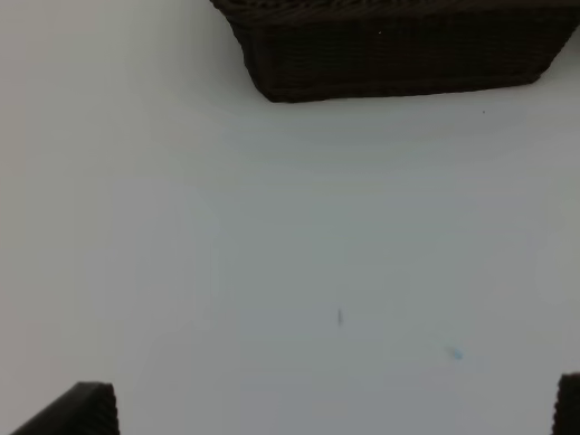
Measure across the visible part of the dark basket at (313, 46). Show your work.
True size ≈ 24.8 cm
Opposite edges: (234, 31), (572, 31)
Size in pixels = 572 − 234 = 338 px
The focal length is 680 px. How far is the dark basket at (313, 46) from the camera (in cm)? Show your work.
Distance = focal length × true size / size in pixels = 680 × 24.8 / 338 = 49.9 cm
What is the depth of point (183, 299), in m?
0.43
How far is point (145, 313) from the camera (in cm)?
42.4
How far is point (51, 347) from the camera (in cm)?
40.8
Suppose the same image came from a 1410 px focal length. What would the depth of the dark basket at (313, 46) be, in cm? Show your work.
Distance = focal length × true size / size in pixels = 1410 × 24.8 / 338 = 103.5 cm
